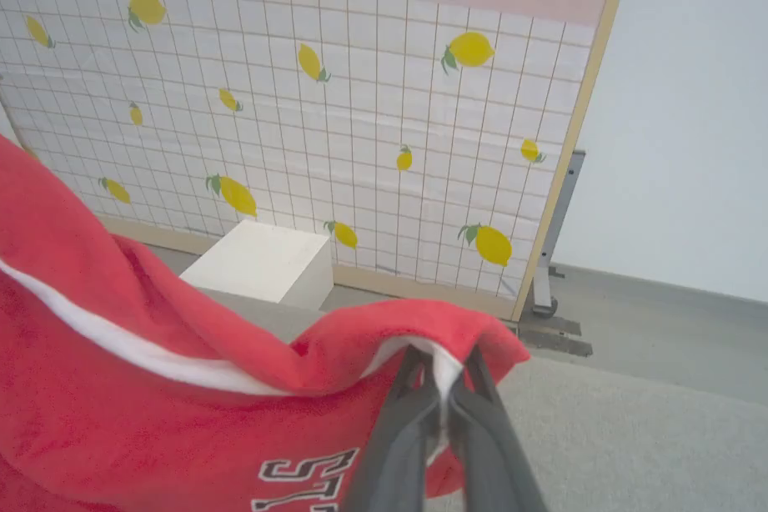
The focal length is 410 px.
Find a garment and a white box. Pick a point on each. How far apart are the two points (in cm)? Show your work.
Garment: pixel (130, 439), depth ≈ 13.6 cm
White box: pixel (267, 263), depth ≈ 87.3 cm
Gap across the image ≈ 26.8 cm
Depth gap = 87.3 - 13.6 = 73.7 cm
Distance = sqrt(gap across the image^2 + depth gap^2) = sqrt(26.8^2 + 73.7^2) = 78.4 cm
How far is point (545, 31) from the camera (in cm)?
62.9
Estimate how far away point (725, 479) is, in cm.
33.4
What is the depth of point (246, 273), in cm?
84.6
